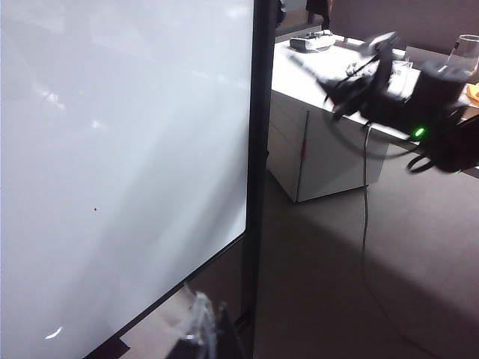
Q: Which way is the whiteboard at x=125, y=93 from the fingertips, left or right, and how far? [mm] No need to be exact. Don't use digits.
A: Left one hundred twenty-eight millimetres.
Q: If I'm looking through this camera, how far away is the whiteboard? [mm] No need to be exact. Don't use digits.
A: Three hundred eighty-one millimetres.
